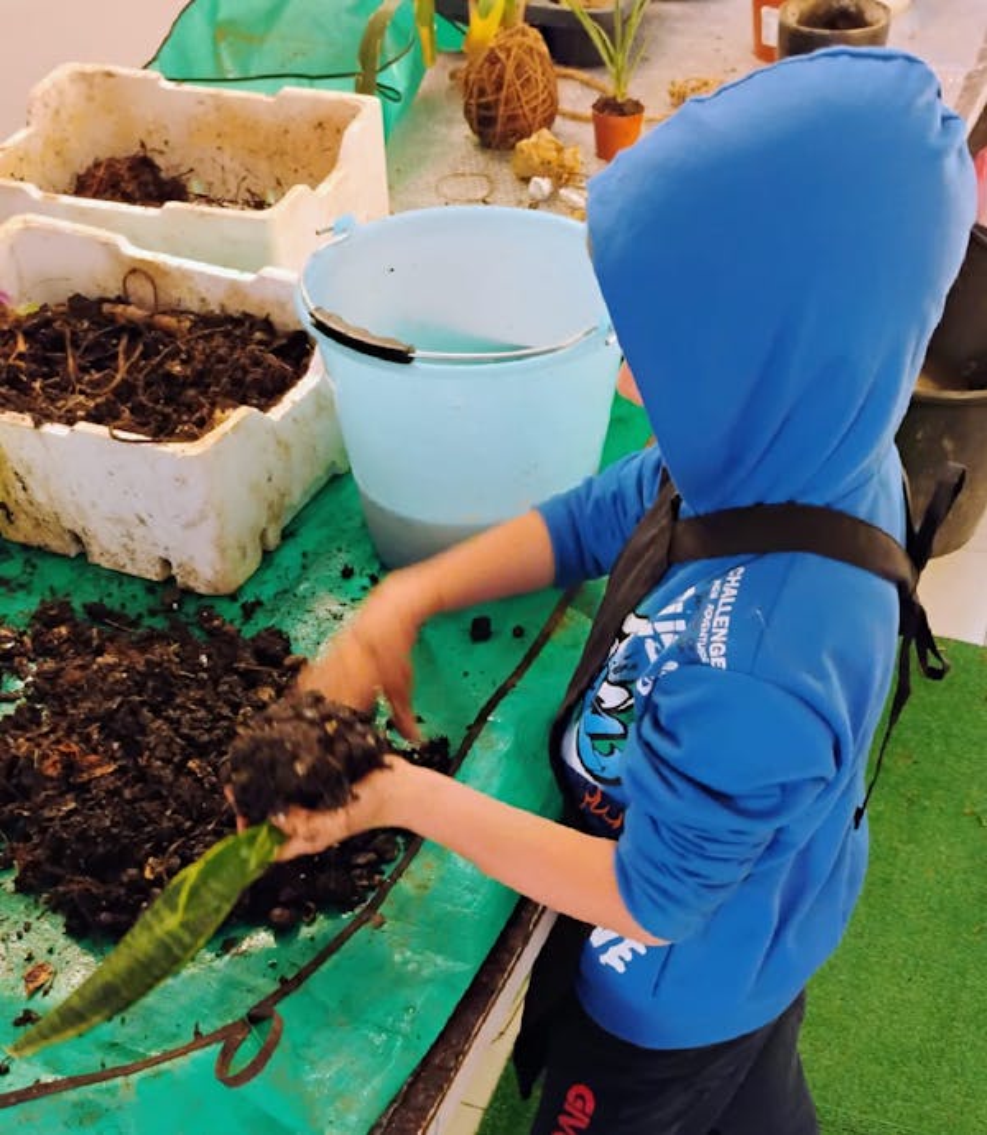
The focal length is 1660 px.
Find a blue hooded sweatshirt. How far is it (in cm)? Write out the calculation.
Pixel: (755, 410)
Edge pixels: (690, 1043), (813, 56)
Size in pixels = √((813 - 690)² + (1043 - 56)²) = 995 px
Real size ≈ 64.8 cm
Depth = focal length × real size / size in pixels = 1660 × 64.8 / 995 = 108.1 cm
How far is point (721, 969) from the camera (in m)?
1.268
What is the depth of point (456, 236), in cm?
154.5
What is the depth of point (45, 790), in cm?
132.9
